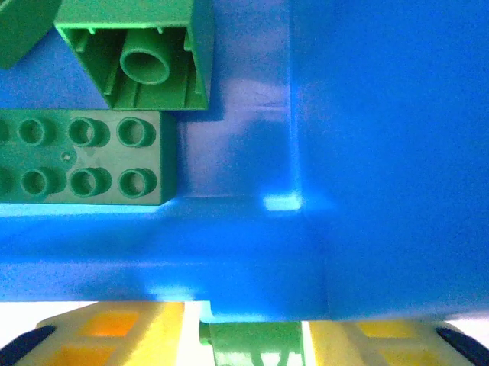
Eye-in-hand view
- the green lego near (x=63, y=155) horizontal offset from tool tip (centimetres): left: 5.8
- the blue tray near (x=286, y=198) sideways distance from gripper (centimetres): right: 1.4
- forward distance from the jaw tips along the tool axis to the blue tray near (x=286, y=198) (centimetres): 2.9
- fingertip offset to the green brick near (x=26, y=19) (centimetres): left: 7.2, up: 7.6, forward: 4.0
- the blue tray near (x=286, y=198) vert. offset from the gripper axis, wrist cam (centimetres): up: 1.6
- fingertip advance needed to reach the green lego near (x=63, y=155) (centimetres): 1.8
